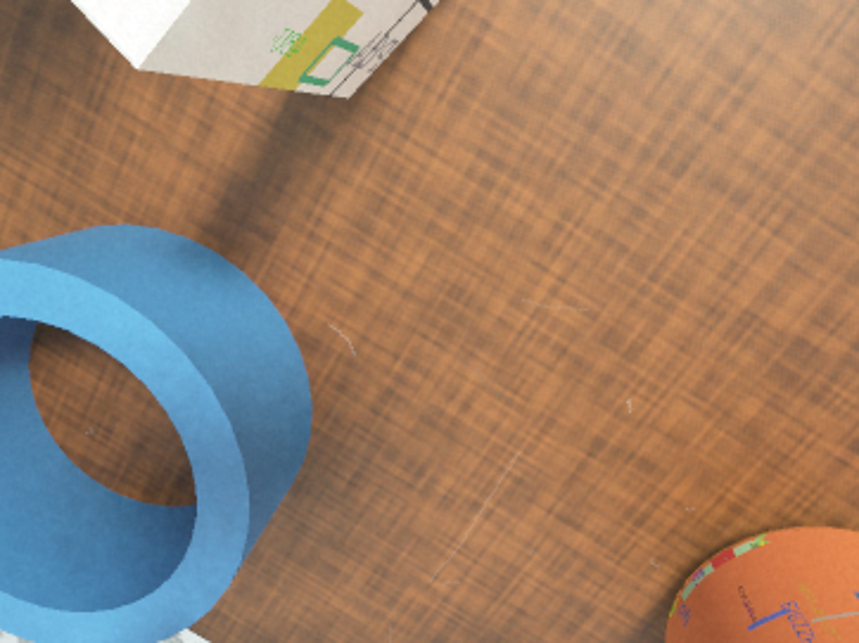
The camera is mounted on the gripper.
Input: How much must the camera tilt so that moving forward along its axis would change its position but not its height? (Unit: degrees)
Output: Approximately 72°
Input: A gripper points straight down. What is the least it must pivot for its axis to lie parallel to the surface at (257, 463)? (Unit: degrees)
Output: Approximately 1°
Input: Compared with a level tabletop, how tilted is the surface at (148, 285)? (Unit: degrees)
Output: Approximately 90°
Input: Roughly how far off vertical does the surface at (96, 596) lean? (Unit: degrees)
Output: Approximately 0°
